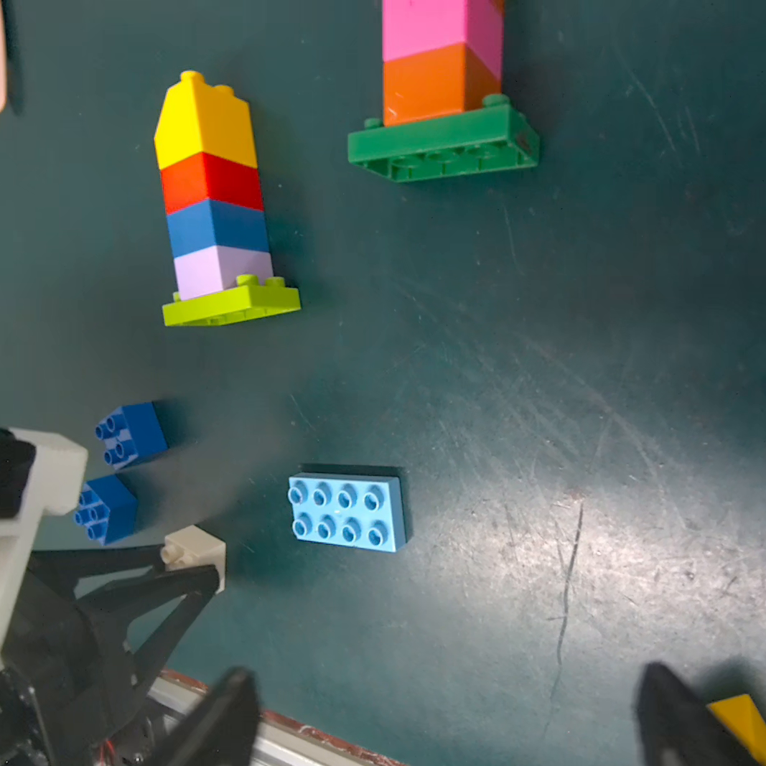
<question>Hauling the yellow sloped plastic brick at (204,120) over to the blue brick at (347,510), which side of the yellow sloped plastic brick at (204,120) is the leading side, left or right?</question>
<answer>Right.</answer>
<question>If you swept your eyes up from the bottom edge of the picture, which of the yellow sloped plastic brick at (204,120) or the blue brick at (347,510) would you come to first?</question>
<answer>The blue brick.</answer>
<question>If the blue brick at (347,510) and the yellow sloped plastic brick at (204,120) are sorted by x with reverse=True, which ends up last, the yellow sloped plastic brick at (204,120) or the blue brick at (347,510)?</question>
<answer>The yellow sloped plastic brick.</answer>
